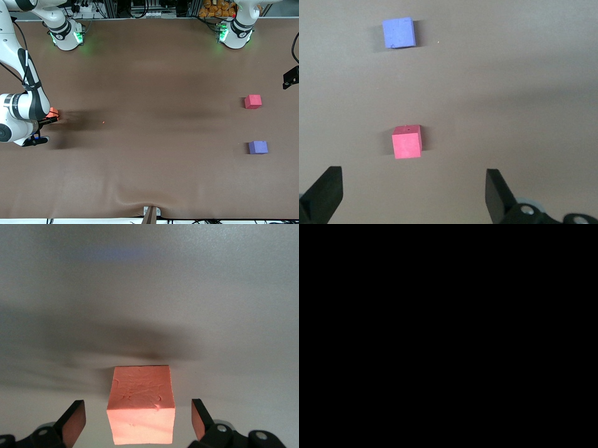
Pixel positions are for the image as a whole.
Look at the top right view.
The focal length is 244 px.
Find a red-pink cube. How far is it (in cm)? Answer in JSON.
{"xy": [407, 142], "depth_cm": 55.4}
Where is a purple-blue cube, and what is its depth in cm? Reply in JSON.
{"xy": [397, 32], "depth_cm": 51.3}
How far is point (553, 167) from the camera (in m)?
0.619
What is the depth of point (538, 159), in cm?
61.6
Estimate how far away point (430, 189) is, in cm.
63.6
